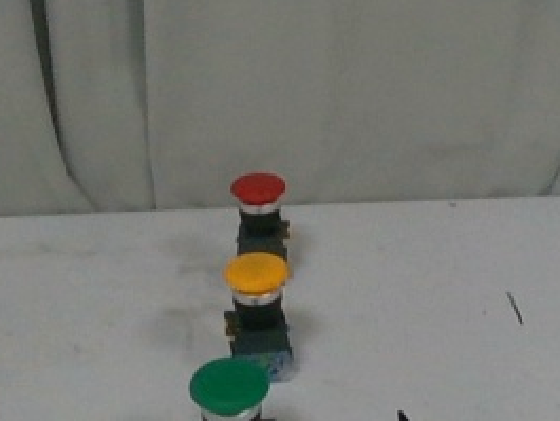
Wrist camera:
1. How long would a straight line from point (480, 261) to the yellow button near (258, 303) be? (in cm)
22.2 cm.
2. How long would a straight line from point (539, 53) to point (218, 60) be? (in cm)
24.2 cm.
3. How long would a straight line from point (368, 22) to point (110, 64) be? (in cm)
19.2 cm.
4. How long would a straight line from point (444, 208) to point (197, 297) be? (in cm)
23.0 cm.
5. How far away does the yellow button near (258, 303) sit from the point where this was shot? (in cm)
47.6 cm.
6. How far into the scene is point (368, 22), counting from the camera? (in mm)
619 mm.
